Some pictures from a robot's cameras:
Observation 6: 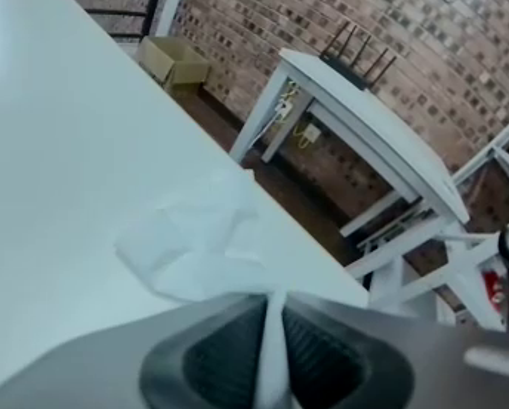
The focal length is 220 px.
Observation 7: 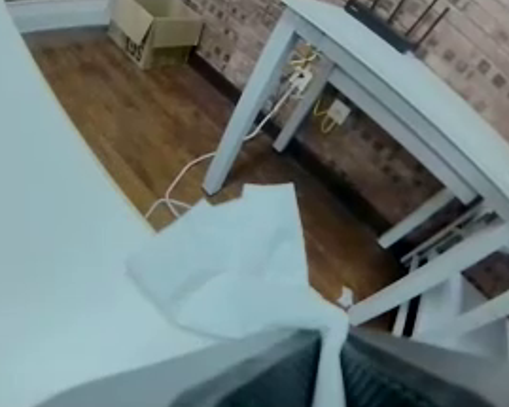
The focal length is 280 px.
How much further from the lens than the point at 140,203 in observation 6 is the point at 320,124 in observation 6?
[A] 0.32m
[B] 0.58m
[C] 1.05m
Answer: [C] 1.05m
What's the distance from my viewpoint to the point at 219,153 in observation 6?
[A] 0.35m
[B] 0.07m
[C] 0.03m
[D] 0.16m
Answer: [D] 0.16m
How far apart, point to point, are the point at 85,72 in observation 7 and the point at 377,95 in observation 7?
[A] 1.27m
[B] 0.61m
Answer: [A] 1.27m
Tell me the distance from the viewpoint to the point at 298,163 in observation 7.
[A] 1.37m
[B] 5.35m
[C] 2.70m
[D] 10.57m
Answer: [A] 1.37m
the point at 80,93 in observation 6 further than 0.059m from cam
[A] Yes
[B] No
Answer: [A] Yes
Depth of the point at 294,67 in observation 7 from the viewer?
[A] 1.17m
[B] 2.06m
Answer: [A] 1.17m
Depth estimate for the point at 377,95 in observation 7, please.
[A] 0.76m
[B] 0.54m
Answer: [B] 0.54m
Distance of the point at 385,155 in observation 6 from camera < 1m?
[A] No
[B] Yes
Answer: [B] Yes
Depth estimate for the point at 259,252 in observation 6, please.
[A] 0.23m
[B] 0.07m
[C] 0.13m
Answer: [C] 0.13m
